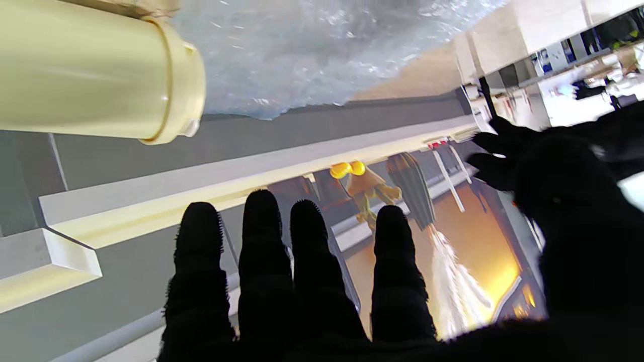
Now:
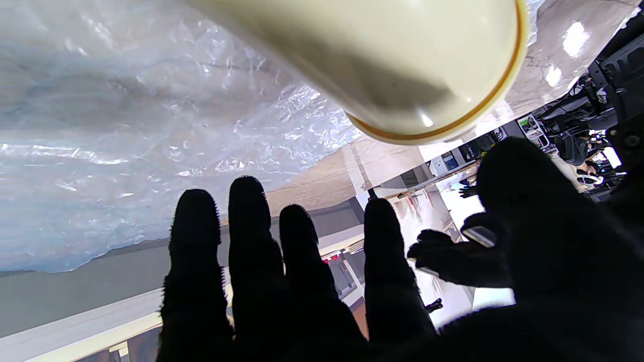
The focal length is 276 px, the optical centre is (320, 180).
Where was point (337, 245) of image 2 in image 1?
[444, 131]
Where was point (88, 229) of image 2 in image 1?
[296, 79]
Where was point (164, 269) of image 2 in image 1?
[323, 129]
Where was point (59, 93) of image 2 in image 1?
out of view
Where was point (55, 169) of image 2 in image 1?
[334, 0]
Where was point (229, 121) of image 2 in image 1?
out of view
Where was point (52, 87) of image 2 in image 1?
out of view
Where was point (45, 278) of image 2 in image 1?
[257, 123]
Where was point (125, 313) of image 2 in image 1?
[307, 155]
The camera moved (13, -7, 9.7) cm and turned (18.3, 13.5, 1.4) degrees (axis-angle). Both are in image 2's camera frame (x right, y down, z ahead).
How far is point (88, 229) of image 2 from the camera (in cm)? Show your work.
Same point in image 1: (296, 79)
Lens distortion: small
Without the rotation = (296, 79) rotated by (-18.3, -13.5, -1.4) degrees = (230, 171)
Disparity in x = 230 - 88 = 142 px
Pixels from centre = 230 - 320 = -90 px
Depth = (focal length * move right - pixels from centre * move ahead) / disparity = (276 * 13 - (-90) * 9.7) / 142 = (3588 - (-873)) / 142 = 4461 / 142 = 31.4 cm
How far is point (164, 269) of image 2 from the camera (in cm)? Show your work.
Same point in image 1: (323, 129)
Lens distortion: small
Without the rotation = (323, 129) rotated by (-18.3, -13.5, -1.4) degrees = (256, 219)
Disparity in x = 256 - 164 = 92 px
Pixels from centre = 256 - 320 = -64 px
Depth = (focal length * move right - pixels from centre * move ahead) / disparity = (276 * 13 - (-64) * 9.7) / 92 = (3588 - (-620.8)) / 92 = 4208.8 / 92 = 45.7 cm
